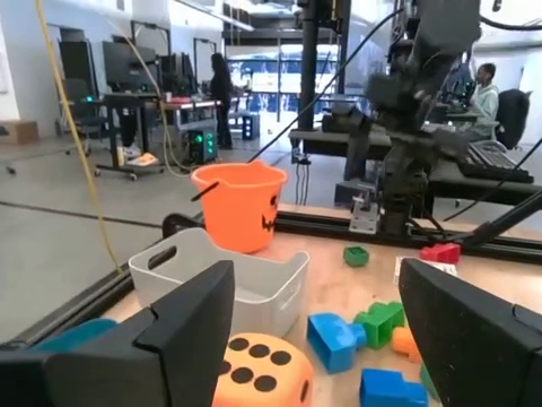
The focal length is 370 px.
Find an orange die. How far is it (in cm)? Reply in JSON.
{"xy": [262, 371], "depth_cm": 27.3}
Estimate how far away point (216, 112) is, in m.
5.094
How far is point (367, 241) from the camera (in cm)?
69.8
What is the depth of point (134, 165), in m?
4.115
